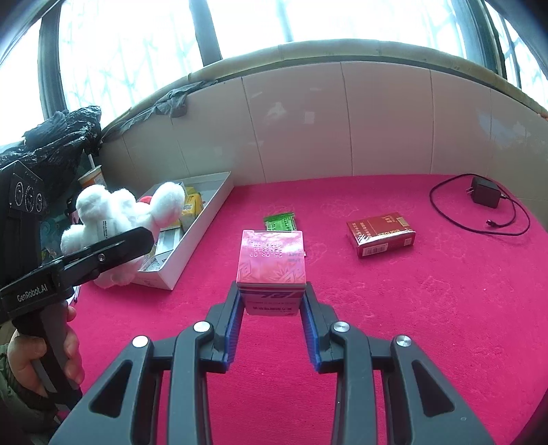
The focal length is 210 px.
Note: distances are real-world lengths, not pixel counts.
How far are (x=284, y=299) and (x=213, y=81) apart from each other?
47.9 cm

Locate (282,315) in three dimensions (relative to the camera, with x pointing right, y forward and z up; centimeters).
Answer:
(0.7, 12.4, -5.2)

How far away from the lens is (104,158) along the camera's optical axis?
512 millimetres

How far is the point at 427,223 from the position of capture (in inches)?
10.28

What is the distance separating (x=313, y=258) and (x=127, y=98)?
91.2 centimetres

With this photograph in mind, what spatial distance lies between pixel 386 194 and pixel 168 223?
0.36m

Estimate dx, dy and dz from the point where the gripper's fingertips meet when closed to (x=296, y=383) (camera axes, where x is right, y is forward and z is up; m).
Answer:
(0.021, 0.020, -0.095)

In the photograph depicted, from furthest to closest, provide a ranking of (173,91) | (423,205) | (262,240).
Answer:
(173,91), (423,205), (262,240)

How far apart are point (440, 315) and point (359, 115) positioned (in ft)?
1.21

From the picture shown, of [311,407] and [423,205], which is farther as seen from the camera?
[423,205]

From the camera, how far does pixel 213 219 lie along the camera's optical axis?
388 millimetres

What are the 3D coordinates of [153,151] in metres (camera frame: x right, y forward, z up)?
(-0.318, 0.476, 0.219)

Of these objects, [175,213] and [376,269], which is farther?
[376,269]

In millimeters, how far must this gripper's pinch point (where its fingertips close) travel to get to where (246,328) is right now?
103

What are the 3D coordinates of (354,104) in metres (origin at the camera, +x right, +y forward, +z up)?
(0.162, 0.333, 0.249)

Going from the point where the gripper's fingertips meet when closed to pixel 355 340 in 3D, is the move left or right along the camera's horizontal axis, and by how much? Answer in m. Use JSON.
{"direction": "right", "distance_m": 0.031}

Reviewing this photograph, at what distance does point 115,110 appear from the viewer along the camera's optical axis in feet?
2.01

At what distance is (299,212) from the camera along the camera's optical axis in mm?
356

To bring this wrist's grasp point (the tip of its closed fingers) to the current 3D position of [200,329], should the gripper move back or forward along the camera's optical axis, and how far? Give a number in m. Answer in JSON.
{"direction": "back", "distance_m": 0.053}

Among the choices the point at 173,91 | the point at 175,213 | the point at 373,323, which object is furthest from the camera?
the point at 173,91

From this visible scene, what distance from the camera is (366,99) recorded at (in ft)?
1.05

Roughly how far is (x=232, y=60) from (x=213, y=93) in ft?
0.30

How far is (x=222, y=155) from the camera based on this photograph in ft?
1.50

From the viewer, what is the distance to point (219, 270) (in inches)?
11.20

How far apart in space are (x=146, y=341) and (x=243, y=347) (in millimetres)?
144

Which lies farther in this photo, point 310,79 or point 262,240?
point 310,79

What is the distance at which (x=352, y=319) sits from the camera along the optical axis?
18.8 cm
